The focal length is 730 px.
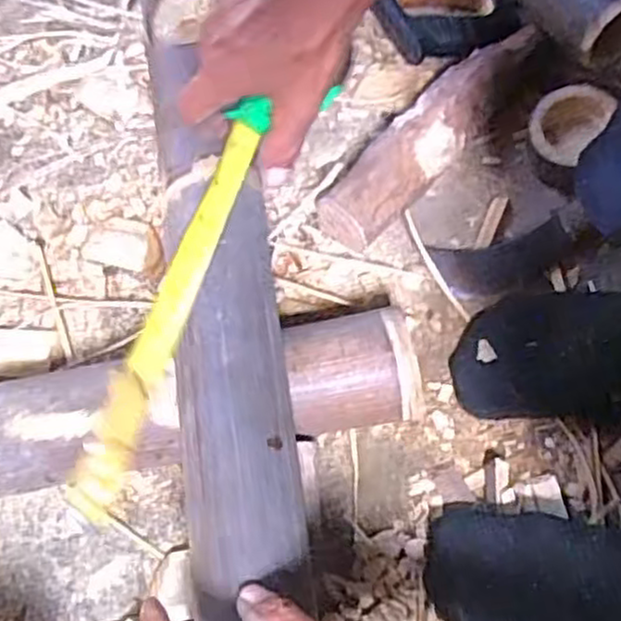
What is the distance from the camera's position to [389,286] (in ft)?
1.903

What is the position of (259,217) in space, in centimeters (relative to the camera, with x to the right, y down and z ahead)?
(-3.4, -6.3, 50.1)

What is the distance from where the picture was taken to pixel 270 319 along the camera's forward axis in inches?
18.54

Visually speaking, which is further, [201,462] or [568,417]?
[568,417]

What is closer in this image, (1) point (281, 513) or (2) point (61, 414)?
(1) point (281, 513)

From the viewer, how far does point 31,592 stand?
1.615 feet

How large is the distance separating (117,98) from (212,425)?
1.129 ft

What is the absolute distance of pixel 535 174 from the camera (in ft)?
1.947

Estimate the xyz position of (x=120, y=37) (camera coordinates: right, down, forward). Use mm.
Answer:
(-163, -235, 642)

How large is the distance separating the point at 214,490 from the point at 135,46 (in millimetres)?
408

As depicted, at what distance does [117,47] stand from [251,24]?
280mm

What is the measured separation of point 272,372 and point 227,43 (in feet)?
0.635

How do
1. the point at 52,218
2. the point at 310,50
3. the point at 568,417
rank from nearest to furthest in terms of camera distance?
the point at 310,50, the point at 568,417, the point at 52,218

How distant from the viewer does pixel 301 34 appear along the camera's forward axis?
1.303 ft

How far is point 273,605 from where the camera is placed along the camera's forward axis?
375 mm

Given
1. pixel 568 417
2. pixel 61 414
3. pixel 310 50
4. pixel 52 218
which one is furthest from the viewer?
pixel 52 218

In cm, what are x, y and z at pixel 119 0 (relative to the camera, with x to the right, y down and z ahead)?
(-15.8, -25.7, 62.0)

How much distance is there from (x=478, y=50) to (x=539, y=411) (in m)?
0.302

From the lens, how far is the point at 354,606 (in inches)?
18.95

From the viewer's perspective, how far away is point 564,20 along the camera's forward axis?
577 millimetres

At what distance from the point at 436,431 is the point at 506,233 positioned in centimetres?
17.4

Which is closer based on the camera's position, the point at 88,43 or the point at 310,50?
the point at 310,50

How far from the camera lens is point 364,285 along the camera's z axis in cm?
58.0
